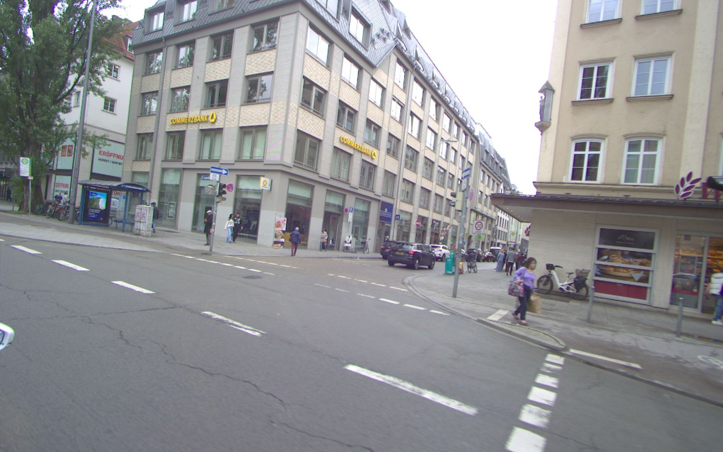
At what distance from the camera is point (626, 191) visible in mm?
13859

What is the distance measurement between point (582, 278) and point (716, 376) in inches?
313

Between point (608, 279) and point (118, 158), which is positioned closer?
point (608, 279)

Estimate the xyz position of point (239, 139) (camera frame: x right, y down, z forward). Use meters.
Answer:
(-8.33, -6.30, 25.09)

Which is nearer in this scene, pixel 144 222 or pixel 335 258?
pixel 144 222

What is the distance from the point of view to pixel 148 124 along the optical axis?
101 ft

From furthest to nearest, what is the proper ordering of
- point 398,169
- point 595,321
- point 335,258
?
point 398,169, point 335,258, point 595,321

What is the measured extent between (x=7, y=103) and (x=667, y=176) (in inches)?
1414

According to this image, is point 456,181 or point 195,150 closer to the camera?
point 195,150

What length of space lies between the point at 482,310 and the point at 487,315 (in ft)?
1.67

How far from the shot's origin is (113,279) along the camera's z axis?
7.84 metres

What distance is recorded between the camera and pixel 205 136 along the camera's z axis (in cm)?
2760

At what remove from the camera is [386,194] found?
35249 mm

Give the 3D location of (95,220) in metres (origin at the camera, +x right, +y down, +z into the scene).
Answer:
(-16.09, -0.92, 22.38)

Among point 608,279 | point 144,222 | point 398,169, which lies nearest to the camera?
point 608,279

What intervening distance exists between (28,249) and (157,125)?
22.5 metres

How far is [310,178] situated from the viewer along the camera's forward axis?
25504mm

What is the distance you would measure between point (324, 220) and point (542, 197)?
57.4ft

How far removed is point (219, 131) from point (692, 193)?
26332 millimetres

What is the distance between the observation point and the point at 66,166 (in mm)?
37941

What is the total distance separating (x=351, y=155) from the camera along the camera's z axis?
1160 inches

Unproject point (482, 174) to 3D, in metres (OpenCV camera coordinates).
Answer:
(19.77, -9.84, 61.66)

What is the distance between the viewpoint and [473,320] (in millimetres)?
8436
